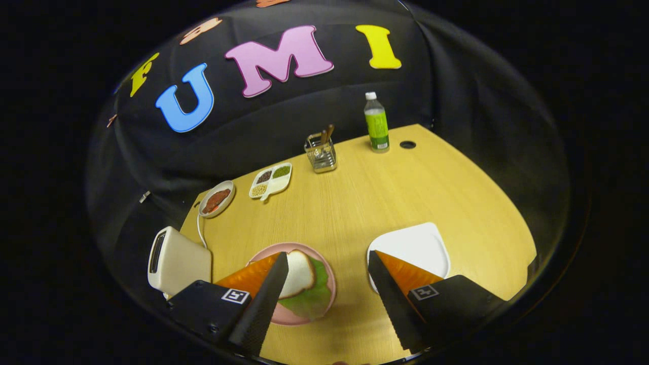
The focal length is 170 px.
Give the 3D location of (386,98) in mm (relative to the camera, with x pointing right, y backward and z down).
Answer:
(250, -589, -451)

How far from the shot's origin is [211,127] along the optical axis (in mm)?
525

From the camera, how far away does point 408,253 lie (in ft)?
0.790

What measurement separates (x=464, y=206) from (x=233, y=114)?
81.1 centimetres

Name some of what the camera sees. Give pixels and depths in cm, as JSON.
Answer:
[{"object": "desk", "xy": [380, 192], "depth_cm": 37.9}, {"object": "leafy greens", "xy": [315, 299], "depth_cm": 21.7}]

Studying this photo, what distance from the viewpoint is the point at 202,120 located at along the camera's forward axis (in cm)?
48.7

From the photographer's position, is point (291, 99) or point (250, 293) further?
point (291, 99)

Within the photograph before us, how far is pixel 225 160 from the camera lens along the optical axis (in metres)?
0.651

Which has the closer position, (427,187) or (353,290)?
(353,290)

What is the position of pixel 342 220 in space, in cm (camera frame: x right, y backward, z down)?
(2.9, -35.0, 7.7)

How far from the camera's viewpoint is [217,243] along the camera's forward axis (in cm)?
38.8

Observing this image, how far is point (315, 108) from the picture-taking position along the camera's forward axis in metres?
0.576

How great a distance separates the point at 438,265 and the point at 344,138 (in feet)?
2.093

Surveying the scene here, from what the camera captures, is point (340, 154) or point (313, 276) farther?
point (340, 154)

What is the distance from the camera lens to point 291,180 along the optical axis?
52.2 cm

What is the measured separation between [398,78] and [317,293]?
2.861ft

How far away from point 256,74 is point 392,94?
565 mm

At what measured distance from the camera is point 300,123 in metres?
0.611
